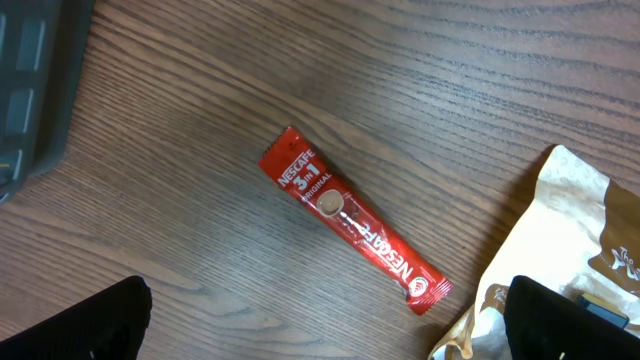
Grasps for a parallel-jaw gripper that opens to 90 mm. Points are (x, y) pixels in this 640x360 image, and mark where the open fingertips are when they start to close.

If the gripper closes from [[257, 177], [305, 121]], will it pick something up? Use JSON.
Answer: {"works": false, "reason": "slips"}

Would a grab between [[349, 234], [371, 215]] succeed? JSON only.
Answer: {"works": false, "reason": "too_narrow"}

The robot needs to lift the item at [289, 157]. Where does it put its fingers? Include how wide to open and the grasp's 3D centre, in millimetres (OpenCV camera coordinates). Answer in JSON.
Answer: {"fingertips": [[334, 247], [387, 200]], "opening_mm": 50, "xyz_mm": [27, 30, 222]}

